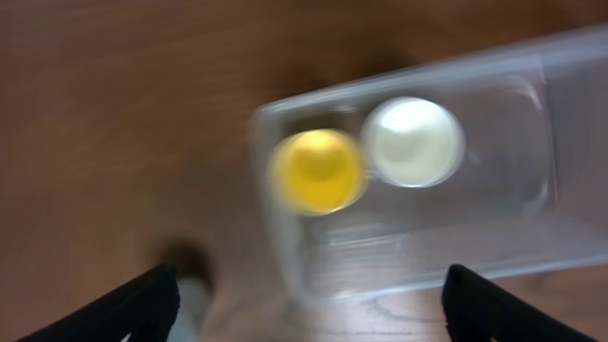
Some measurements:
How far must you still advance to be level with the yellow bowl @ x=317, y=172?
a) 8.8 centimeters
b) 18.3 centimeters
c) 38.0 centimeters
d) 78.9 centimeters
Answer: b
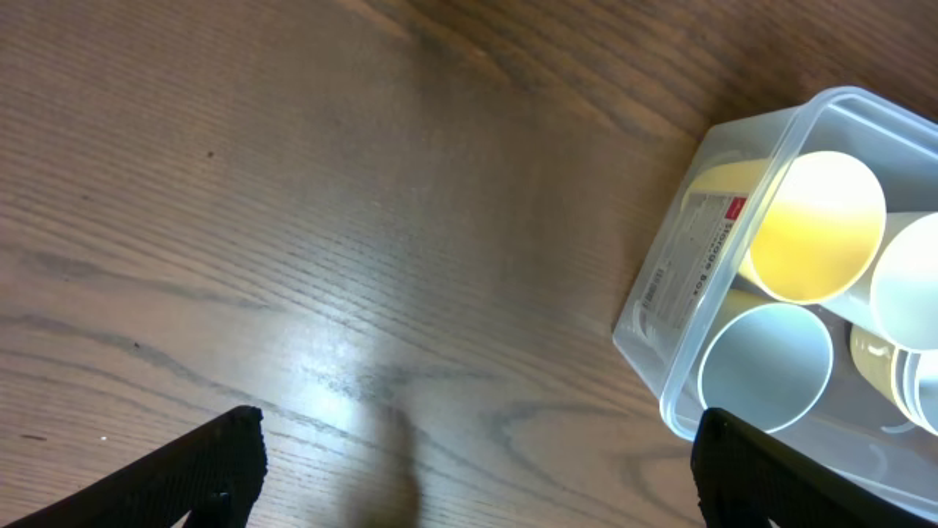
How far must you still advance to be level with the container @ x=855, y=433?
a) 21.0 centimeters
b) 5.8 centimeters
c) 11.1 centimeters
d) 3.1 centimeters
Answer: a
